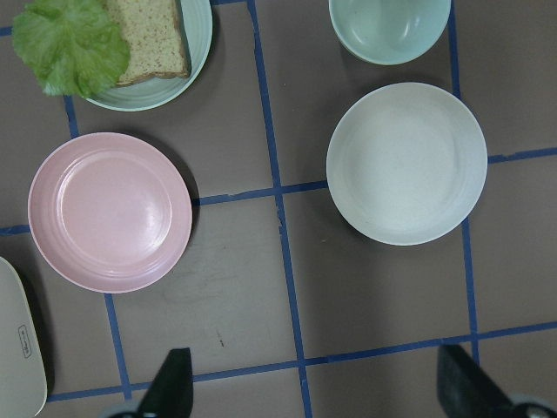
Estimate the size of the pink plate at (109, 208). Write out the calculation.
Real size ≈ 19.8 cm
Opposite edges: (51, 154), (168, 271)
Size in the image = √((168 - 51)² + (271 - 154)²) = 165 px
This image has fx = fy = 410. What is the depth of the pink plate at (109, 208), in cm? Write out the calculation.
Depth = focal length · real size / size in the image = 410 · 19.8 / 165 = 49.2 cm
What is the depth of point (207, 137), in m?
0.510
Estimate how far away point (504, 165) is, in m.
0.528
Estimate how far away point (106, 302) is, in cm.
53.9
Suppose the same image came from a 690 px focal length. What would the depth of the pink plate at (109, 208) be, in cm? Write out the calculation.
Depth = focal length · real size / size in the image = 690 · 19.8 / 165 = 82.8 cm
